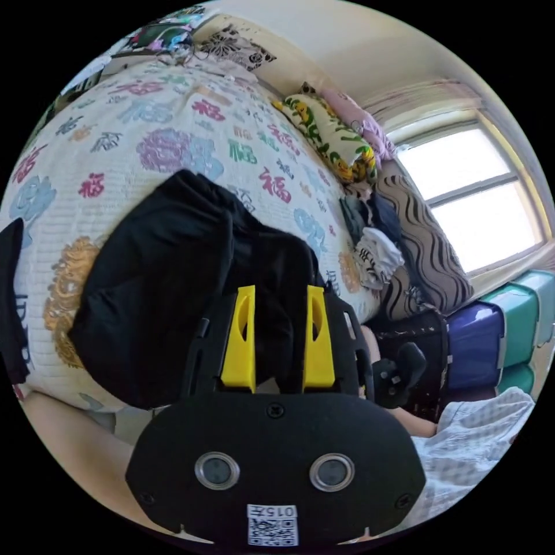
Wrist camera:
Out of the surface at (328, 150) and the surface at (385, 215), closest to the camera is the surface at (385, 215).
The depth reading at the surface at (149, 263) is 20 centimeters.
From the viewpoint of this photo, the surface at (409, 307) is 98 centimeters away.
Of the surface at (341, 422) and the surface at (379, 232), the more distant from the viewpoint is the surface at (379, 232).
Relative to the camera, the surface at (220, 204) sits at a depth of 29 centimeters.
